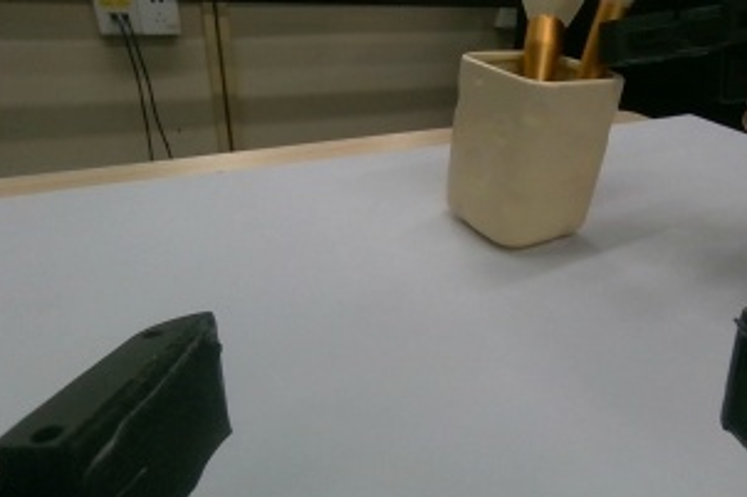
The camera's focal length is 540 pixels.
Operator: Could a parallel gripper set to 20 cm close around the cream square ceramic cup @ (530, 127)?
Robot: yep
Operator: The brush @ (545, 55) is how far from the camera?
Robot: 34.2 cm
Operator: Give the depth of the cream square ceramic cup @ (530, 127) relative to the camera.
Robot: 30.4 cm
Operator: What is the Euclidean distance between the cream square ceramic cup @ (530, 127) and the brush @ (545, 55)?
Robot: 7.2 cm
